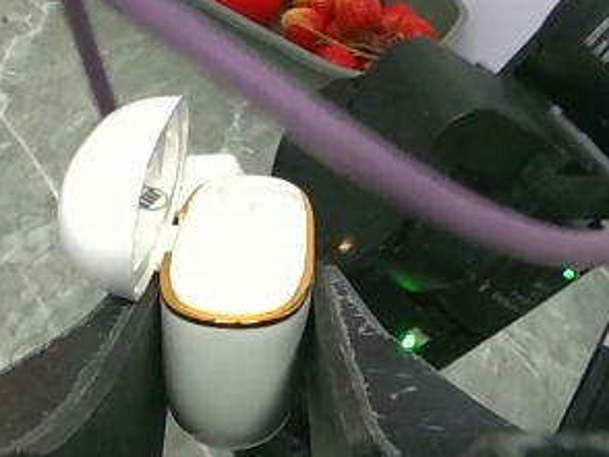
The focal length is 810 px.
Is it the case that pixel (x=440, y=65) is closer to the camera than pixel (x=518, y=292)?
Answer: yes
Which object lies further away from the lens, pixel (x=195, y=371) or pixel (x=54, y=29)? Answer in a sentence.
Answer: When pixel (x=195, y=371) and pixel (x=54, y=29) are compared by camera distance, the farther is pixel (x=54, y=29).
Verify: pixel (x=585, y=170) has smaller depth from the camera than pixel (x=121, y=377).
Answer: no
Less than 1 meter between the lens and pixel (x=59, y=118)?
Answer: yes
